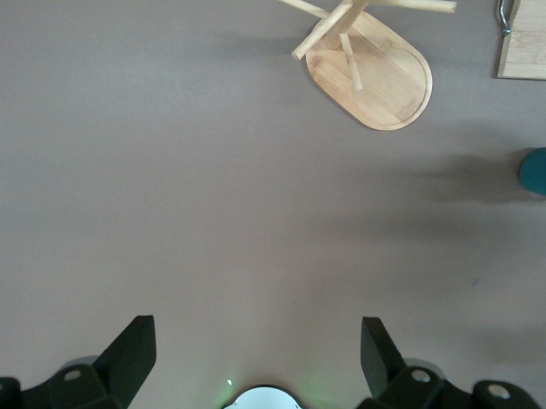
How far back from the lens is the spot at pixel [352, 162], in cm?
60.0 centimeters
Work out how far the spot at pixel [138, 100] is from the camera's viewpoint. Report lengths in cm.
59.2 centimeters
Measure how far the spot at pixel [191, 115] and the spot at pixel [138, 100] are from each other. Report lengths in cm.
9.1 centimeters
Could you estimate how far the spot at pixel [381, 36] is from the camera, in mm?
541 millimeters
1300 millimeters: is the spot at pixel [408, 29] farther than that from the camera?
nope
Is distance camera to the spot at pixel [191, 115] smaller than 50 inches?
yep
